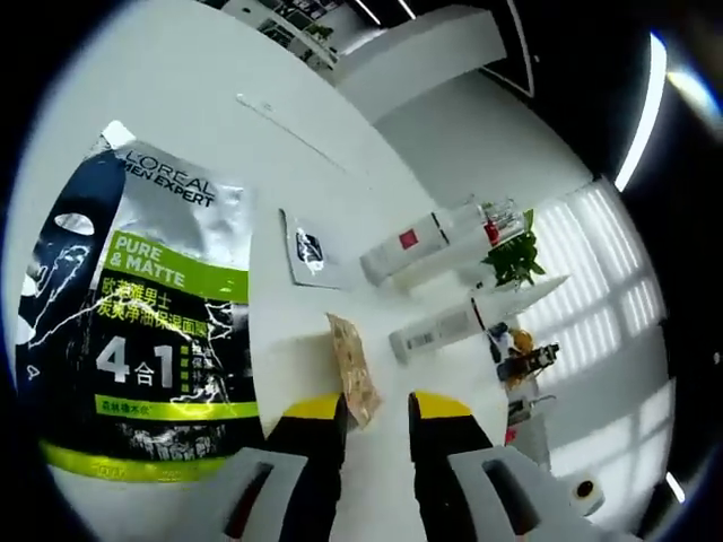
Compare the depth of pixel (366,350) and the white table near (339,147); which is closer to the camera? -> Pixel (366,350).
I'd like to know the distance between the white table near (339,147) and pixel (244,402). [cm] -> Roughly 36.8 cm.
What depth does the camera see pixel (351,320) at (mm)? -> Roughly 179 mm.
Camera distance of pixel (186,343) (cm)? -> Roughly 7.2 cm.
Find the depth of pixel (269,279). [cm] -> Roughly 13.0 cm.
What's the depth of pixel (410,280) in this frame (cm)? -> Roughly 28.4 cm.
